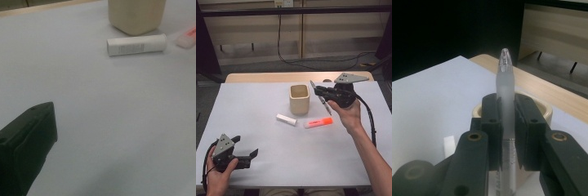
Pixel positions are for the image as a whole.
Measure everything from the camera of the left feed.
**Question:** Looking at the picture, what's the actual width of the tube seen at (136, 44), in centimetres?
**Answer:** approx. 2.3 cm

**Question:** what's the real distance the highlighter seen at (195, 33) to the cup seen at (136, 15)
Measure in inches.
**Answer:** approx. 4.2 in

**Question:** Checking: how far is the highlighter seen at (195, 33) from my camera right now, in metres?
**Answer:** approx. 0.301 m

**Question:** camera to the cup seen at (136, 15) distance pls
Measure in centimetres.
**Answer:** approx. 28.0 cm

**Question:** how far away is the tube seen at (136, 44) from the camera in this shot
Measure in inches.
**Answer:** approx. 10.1 in

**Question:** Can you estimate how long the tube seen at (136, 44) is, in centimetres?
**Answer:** approx. 8.9 cm

